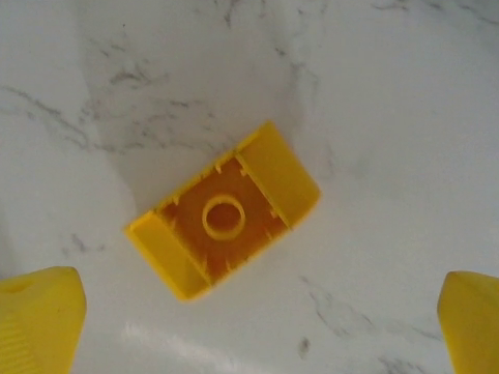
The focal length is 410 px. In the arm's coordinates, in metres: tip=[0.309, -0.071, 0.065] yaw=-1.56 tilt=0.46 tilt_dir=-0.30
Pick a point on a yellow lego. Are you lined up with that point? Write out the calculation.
Yellow lego: pixel (225, 223)
Where the gripper would land: (246, 250)
Gap right in the picture ≈ -0.007 m
Gap up in the picture ≈ 0.009 m
Picture right, in the arm's axes = (cos(yaw), sin(yaw)) = (cos(-1.56), sin(-1.56)) = (0.011, -1.000)
Picture up, in the arm's axes = (-sin(yaw), cos(yaw)) = (1.000, 0.011)
Move = gap right × picture right + gap up × picture up = -0.007 × (0.011, -1.000) + 0.009 × (1.000, 0.011) = (0.009, 0.007) m
New position = tip + move = (0.309, -0.071) + (0.009, 0.007) = (0.318, -0.064) m
Length of the move = √(0.009² + 0.007²) = 0.011 m
Lined up (within 0.02 m)? 0.011 < 0.02, so yes
